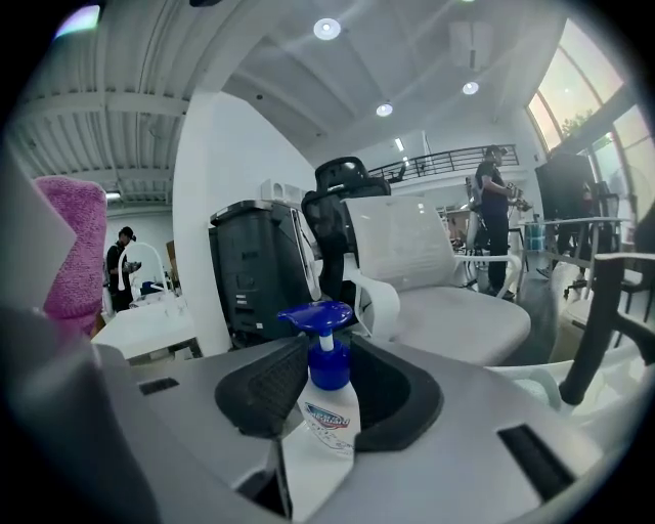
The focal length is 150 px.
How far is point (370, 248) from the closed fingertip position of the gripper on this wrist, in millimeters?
509

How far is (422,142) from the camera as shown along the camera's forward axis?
4229mm

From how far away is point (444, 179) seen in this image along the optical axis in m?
3.918

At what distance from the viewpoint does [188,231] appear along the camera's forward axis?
840mm

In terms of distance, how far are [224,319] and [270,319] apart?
1.503 ft

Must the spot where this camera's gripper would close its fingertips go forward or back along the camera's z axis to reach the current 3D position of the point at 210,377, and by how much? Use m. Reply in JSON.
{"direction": "back", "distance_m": 0.059}

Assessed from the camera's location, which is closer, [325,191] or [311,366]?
[311,366]

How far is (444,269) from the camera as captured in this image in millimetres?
602

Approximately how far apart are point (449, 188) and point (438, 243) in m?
5.344

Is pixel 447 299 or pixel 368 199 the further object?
pixel 368 199

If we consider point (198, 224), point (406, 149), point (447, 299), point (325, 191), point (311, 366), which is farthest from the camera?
point (406, 149)

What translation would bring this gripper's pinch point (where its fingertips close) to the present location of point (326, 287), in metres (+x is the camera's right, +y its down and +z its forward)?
(-0.002, 0.111, 0.868)

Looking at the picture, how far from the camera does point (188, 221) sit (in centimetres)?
83.6

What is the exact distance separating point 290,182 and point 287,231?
2.224 metres

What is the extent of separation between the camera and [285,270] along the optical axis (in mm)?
969

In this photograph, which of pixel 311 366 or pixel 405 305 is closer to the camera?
pixel 311 366

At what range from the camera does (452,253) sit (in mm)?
586

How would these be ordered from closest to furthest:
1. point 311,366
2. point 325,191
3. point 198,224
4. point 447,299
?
point 311,366 < point 447,299 < point 325,191 < point 198,224

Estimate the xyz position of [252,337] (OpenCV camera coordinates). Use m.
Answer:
(-0.524, 0.523, 0.943)

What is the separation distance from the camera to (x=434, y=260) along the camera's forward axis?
1.972ft

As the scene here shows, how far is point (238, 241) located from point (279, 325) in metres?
0.590

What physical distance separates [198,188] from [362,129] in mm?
6117

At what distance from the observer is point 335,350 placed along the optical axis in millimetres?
91

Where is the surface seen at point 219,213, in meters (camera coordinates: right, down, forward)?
(-0.689, -0.304, 0.840)

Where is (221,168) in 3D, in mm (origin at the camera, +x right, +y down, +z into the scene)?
(-1459, -1273, 1680)

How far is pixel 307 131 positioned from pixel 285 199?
14.420 ft

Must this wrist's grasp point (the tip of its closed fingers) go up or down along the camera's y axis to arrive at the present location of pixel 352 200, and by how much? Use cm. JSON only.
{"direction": "up", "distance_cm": 32.4}
